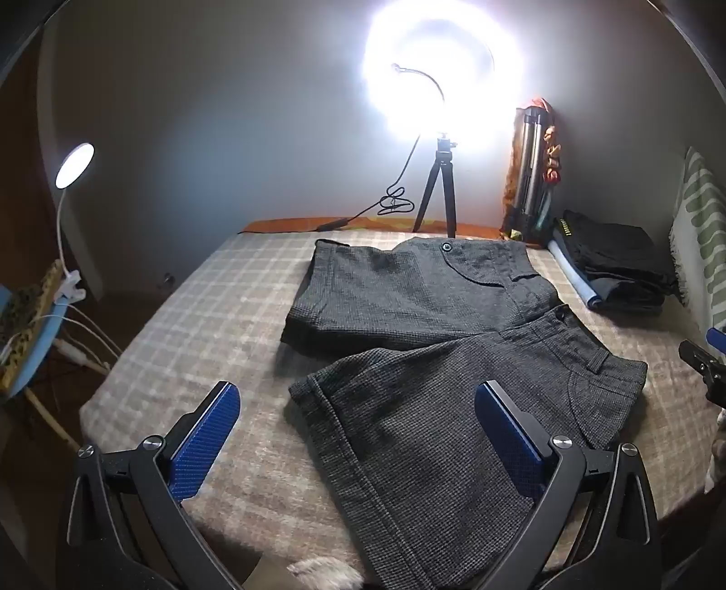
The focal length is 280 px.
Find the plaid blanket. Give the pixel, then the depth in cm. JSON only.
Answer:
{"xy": [191, 318], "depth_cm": 36.6}

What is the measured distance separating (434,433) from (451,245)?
0.300 m

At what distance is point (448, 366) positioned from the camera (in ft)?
0.815

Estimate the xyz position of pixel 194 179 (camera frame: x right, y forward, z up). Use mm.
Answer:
(-436, 602, 329)

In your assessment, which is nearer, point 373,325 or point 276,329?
point 373,325

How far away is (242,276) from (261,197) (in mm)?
265

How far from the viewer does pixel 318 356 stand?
0.295 meters

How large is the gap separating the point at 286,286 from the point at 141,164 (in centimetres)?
71.6

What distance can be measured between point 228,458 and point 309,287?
22.3cm

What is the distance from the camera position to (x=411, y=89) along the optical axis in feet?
1.166

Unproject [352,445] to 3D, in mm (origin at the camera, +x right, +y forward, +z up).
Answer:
(-4, 200, -113)

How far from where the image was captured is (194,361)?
298 millimetres

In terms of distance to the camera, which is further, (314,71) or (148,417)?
(314,71)

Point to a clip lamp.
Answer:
(74, 165)

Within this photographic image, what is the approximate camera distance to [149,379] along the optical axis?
27.5 centimetres

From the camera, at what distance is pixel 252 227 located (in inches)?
24.20

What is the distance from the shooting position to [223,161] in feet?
1.830

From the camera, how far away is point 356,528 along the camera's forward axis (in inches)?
5.99
